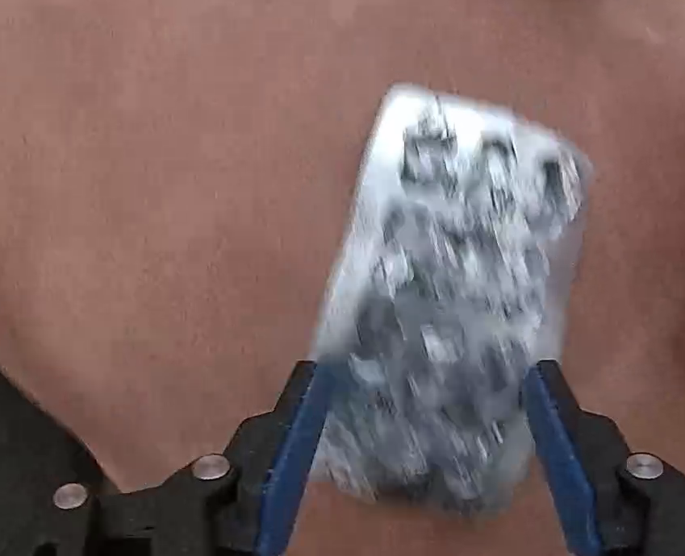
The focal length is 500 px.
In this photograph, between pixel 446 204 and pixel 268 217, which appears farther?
pixel 268 217

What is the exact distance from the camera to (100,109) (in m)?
0.15

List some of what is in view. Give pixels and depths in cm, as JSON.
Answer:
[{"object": "silver pill sheet", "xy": [453, 292], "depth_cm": 12.1}, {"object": "round brown table", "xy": [136, 59], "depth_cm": 14.4}]

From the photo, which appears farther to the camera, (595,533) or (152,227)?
(152,227)

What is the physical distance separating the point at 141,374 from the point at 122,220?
5.0 cm

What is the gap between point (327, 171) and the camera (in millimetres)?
147

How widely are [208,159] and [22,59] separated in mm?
92

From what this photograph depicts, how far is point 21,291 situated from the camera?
6.08 inches

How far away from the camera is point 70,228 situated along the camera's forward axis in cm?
15.1

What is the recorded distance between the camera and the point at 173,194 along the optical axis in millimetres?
149

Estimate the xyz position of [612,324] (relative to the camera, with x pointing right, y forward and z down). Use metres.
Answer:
(0.089, 0.148, 0.017)

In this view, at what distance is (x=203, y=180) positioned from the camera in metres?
0.15

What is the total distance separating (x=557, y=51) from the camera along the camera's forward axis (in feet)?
0.47

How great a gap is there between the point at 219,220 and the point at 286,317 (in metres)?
0.04

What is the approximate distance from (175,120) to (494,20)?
10.8cm

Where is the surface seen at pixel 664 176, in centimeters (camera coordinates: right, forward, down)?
(11.1, 14.3, -3.4)

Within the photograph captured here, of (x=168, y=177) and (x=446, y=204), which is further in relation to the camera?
(x=168, y=177)

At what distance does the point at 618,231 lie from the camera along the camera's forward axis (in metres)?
0.15
